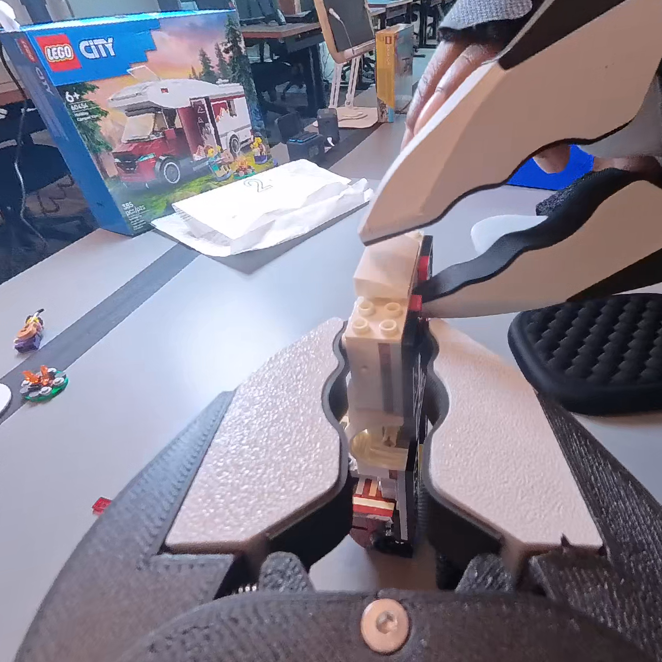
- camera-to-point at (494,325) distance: 36.9 cm
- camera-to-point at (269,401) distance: 9.3 cm
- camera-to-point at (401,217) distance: 11.4 cm
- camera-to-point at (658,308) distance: 32.8 cm
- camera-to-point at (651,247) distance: 11.5 cm
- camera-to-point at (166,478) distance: 7.7 cm
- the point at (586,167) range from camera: 55.3 cm
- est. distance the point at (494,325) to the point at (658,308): 14.7 cm
